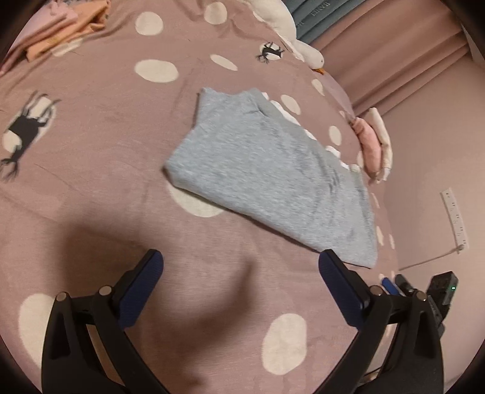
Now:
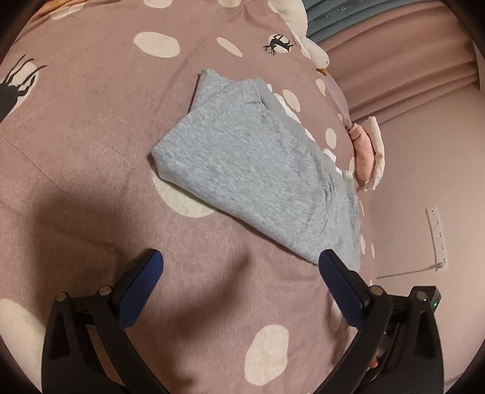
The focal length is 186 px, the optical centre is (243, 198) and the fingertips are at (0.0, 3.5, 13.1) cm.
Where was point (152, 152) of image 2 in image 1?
[165, 165]
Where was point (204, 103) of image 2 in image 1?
[205, 119]
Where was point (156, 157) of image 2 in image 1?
[169, 169]
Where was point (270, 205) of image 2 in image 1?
[274, 202]
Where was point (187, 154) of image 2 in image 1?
[194, 164]
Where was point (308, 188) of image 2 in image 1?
[312, 183]
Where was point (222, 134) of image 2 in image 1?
[224, 144]
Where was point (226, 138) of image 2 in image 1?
[228, 147]
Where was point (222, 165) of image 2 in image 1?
[226, 169]
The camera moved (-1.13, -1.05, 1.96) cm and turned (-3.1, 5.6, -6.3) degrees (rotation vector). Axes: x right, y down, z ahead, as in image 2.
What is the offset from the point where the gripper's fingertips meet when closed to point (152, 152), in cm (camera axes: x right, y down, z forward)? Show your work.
Match in image 1: (165, 165)
Lens distortion: too large to triangulate
Estimated depth: about 11.1 cm
Right of the camera: about -6.1 cm
Down from the camera: about -3.1 cm
Offset = (right, down, depth) - fingertips = (-6.1, -3.1, 11.1) - (0.0, 3.5, 13.1) = (-6.1, -6.6, -2.0) cm
Between the fingers? no
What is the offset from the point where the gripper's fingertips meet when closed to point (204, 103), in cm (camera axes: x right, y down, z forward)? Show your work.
Match in image 1: (205, 119)
Lens distortion: too large to triangulate
Estimated depth: about 15.5 cm
Right of the camera: about -3.6 cm
Down from the camera: about -8.8 cm
Offset = (right, down, depth) - fingertips = (-3.6, -8.8, 15.5) - (0.0, 3.5, 13.1) = (-3.6, -12.3, 2.4) cm
Between the fingers? no
